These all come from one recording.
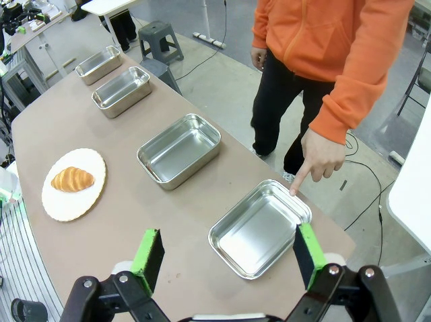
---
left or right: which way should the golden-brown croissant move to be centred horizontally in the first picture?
right
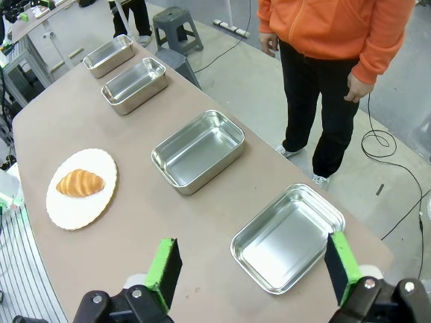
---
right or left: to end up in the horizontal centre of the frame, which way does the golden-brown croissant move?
right
